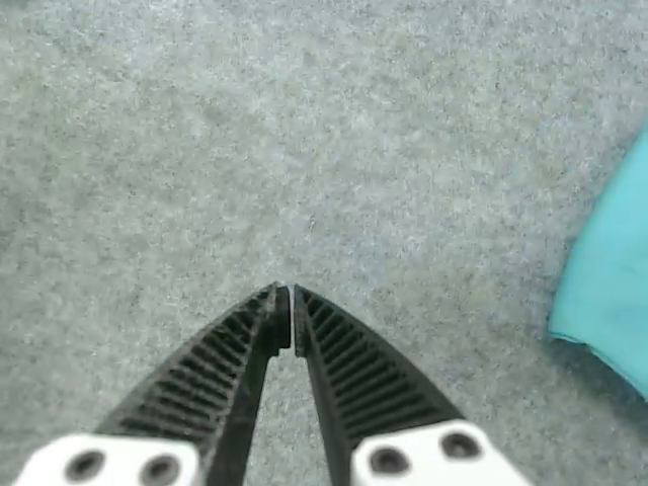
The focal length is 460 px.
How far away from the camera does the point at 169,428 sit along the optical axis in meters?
0.082

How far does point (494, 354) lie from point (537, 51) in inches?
6.26

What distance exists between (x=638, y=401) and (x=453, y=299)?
10.4cm

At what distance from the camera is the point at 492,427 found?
0.212 meters

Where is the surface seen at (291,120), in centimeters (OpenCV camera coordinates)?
(-1.3, -5.6, 22.1)

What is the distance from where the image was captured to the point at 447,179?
227 millimetres

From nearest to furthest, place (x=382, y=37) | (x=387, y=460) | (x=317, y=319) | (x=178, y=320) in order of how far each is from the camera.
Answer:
1. (x=387, y=460)
2. (x=317, y=319)
3. (x=178, y=320)
4. (x=382, y=37)

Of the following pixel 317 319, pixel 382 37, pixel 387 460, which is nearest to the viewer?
pixel 387 460

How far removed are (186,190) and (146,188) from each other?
0.058ft

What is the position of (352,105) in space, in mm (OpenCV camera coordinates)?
(17, -64, 226)

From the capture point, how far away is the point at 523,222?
229 millimetres

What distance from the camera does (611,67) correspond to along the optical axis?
24.7cm

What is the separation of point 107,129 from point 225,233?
7.1 centimetres

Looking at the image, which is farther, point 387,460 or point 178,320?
point 178,320

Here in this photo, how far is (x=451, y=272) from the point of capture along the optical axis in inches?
8.68

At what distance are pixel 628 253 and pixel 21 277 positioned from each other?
0.881 ft

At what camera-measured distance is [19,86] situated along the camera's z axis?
20.8 cm

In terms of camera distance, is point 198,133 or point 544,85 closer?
point 198,133

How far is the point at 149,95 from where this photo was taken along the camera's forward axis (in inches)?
8.45

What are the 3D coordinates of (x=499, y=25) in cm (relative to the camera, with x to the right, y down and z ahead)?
(9.5, -11.1, 24.3)

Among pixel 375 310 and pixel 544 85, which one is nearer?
pixel 375 310

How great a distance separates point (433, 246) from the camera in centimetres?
22.1

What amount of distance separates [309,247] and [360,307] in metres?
0.037
